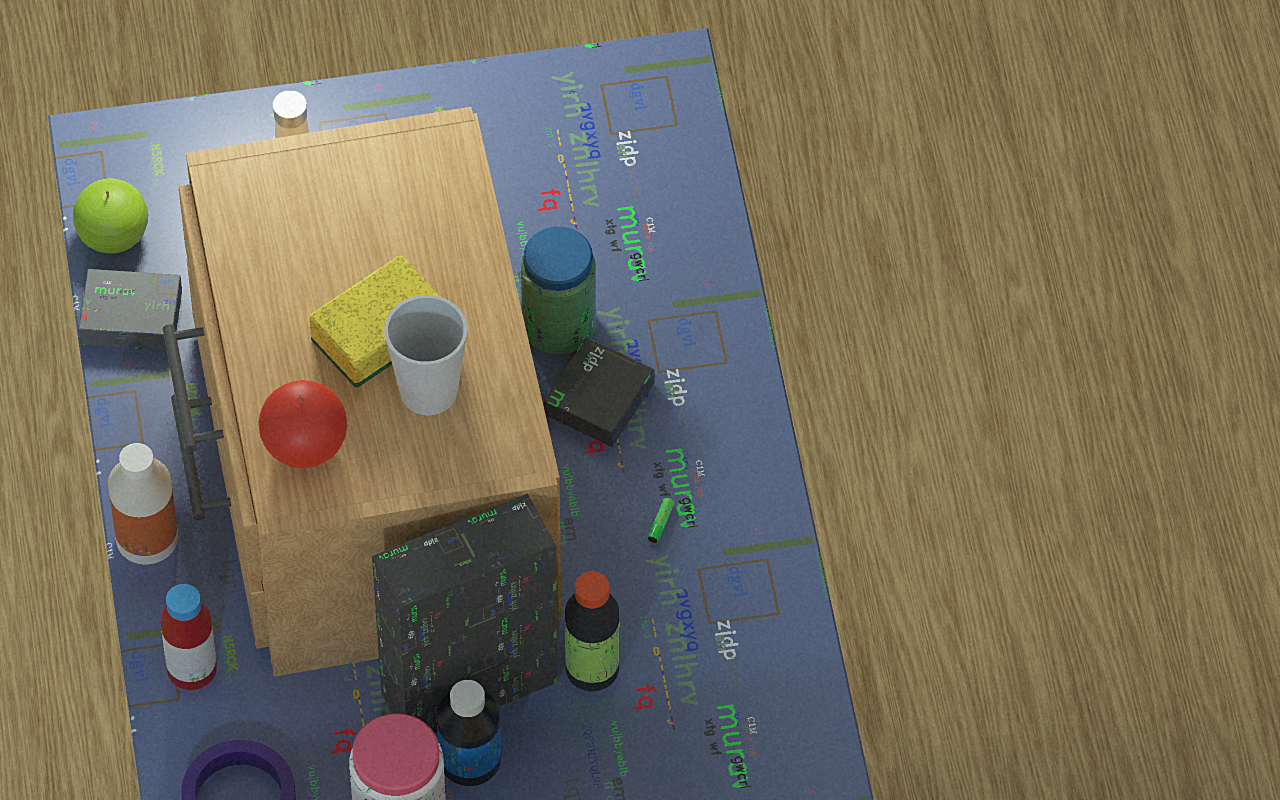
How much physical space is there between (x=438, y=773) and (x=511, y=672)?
146 millimetres

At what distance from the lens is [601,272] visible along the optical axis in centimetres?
524.6

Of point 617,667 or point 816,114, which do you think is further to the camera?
point 816,114

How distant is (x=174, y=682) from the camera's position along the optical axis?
500.5cm

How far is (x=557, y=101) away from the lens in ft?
17.55

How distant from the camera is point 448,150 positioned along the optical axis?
5019 mm

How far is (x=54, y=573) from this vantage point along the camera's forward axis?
616.8 cm

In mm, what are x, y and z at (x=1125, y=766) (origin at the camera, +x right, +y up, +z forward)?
(524, -395, 6048)

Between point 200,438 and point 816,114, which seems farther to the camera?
point 816,114

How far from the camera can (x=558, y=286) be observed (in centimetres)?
509.8

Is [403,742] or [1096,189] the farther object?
[1096,189]

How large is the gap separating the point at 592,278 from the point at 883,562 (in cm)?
114.4

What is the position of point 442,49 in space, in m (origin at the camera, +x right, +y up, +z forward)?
(-0.231, 0.409, 6.549)

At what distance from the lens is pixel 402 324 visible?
4831 mm

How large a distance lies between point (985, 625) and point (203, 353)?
133.8cm

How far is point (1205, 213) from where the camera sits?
253.22 inches

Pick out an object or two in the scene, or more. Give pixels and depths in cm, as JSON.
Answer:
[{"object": "jar", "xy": [397, 761], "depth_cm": 483.7}]

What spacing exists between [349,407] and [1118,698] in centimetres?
147.7
